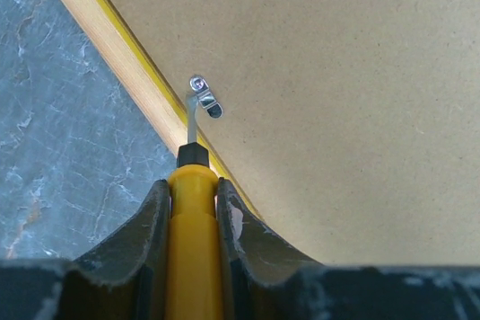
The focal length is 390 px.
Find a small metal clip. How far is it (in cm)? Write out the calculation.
Position in the image: (198, 84)
Endpoints: (193, 77), (218, 117)
Size in pixels = √((218 − 193)² + (117 − 77)²) = 47 px
Actual size ≈ 2.4 cm
Depth = focal length × actual size / size in pixels = 390 × 2.4 / 47 = 19.9 cm
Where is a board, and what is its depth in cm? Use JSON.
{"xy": [375, 37], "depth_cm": 16.8}
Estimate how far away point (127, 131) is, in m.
0.222
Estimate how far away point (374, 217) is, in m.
0.201
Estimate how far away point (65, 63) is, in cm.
21.4
